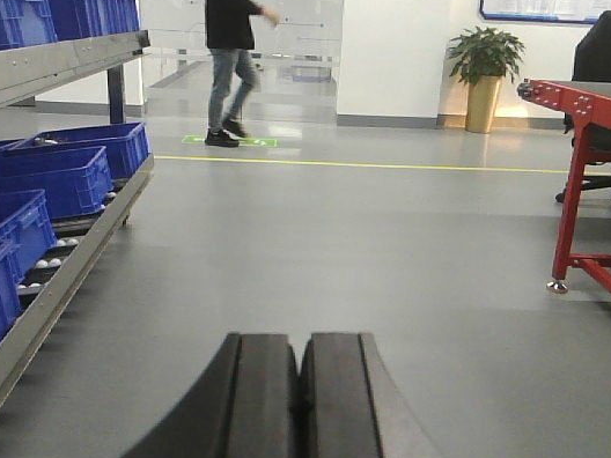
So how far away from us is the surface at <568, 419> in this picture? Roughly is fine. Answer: Approx. 157 centimeters.
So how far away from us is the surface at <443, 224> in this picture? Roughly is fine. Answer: Approx. 293 centimeters.
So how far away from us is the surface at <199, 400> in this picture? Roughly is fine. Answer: Approx. 9 centimeters.
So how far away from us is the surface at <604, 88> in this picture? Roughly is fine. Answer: Approx. 233 centimeters.
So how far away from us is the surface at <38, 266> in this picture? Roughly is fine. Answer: Approx. 150 centimeters.
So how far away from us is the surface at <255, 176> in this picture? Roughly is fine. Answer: Approx. 361 centimeters.
